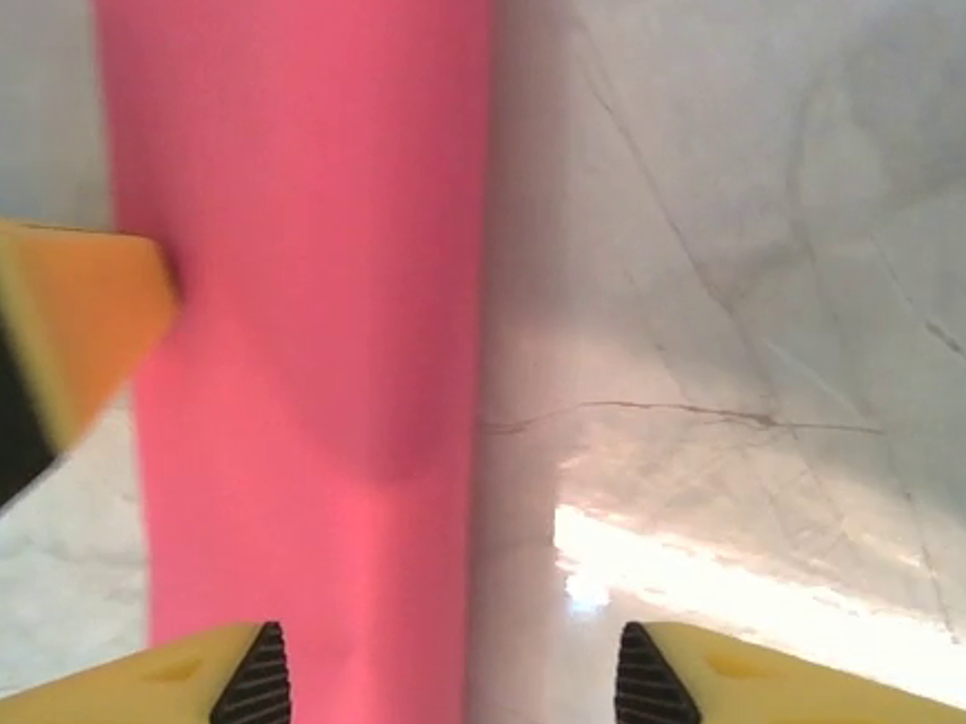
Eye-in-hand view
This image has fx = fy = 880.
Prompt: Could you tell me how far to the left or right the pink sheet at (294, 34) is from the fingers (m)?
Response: For the pink sheet at (294, 34): 0.021 m left.

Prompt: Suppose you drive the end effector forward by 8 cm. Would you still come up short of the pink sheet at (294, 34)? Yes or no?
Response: No.

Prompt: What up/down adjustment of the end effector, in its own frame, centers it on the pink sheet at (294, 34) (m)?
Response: Move the gripper 0.057 m up.

